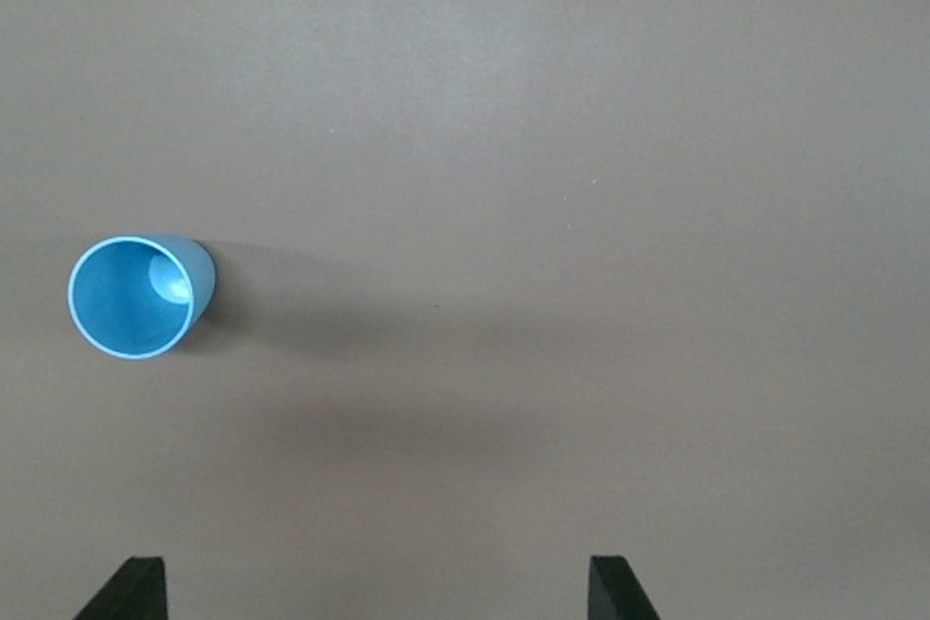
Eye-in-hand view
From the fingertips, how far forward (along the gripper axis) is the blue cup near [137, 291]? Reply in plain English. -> Looking down the gripper's axis, the fingertips are behind the blue cup near [137, 291] by 37.2 centimeters.
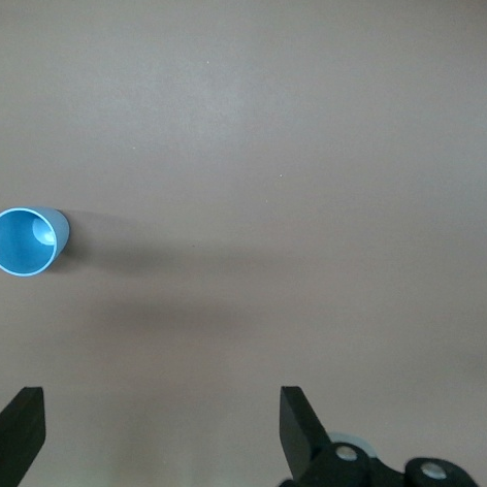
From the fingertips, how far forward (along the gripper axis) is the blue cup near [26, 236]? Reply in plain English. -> Looking down the gripper's axis, the fingertips are behind the blue cup near [26, 236] by 37.4 centimeters.
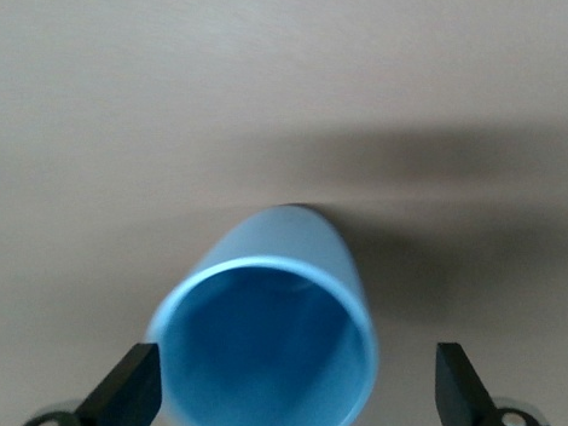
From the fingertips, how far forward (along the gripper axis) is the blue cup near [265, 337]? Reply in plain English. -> Looking down the gripper's axis, the fingertips are behind the blue cup near [265, 337] by 5.9 centimeters.
